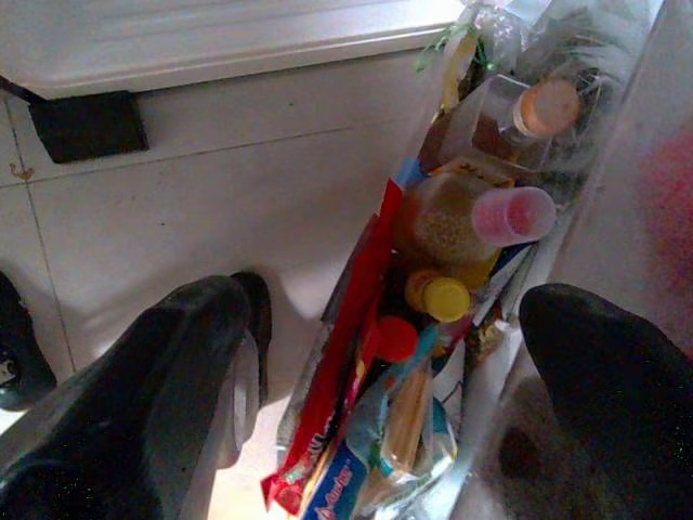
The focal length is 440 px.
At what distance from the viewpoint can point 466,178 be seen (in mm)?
352

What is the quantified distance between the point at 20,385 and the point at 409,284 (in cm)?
52.2

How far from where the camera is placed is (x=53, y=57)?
0.460 m

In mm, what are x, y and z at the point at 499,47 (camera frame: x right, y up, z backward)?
(171, 233, -474)

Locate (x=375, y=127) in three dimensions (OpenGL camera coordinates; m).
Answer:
(0.045, 0.187, -0.618)

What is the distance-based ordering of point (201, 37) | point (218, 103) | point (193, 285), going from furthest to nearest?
point (218, 103) → point (201, 37) → point (193, 285)

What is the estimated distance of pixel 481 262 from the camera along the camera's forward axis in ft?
1.168

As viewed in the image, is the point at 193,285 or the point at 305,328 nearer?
the point at 193,285

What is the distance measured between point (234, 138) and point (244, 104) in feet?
0.152

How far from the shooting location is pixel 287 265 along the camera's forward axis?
2.061 ft

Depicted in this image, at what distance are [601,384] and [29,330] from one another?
0.678 m

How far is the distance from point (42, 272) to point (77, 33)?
0.307 meters

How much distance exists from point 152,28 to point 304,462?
47.1 centimetres

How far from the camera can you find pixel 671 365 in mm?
66

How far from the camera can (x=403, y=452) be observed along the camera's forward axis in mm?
360

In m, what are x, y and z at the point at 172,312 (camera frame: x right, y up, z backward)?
(-0.029, -0.009, -0.075)

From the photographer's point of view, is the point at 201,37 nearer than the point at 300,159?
Yes

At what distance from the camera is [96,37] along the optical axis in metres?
0.463

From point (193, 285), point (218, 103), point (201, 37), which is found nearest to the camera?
point (193, 285)

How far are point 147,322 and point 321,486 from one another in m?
0.365

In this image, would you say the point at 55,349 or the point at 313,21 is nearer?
the point at 313,21

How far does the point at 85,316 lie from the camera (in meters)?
0.591

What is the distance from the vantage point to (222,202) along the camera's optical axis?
60.4 centimetres
